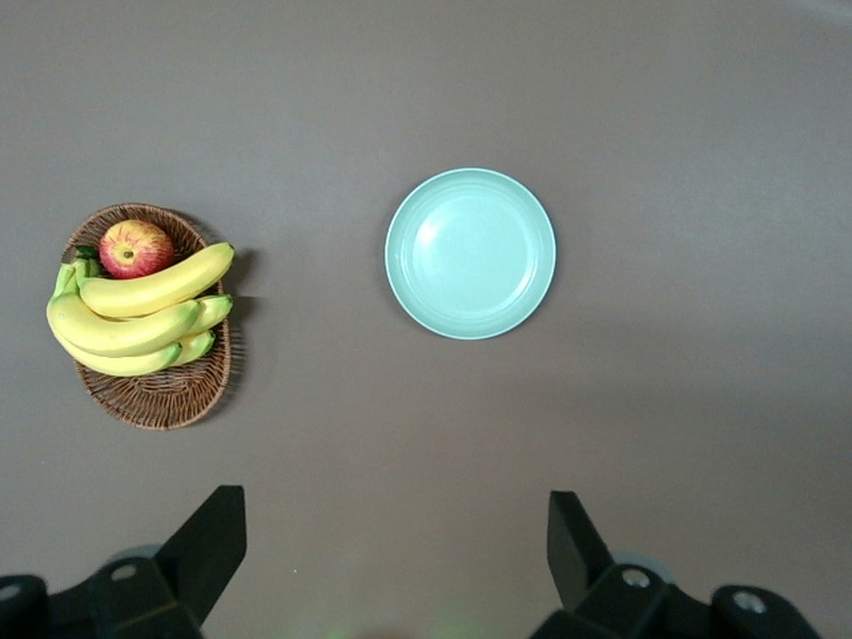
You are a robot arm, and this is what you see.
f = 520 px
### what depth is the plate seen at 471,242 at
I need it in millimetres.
About 620 mm.

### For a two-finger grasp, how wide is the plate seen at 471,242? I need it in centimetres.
About 19.9 cm.

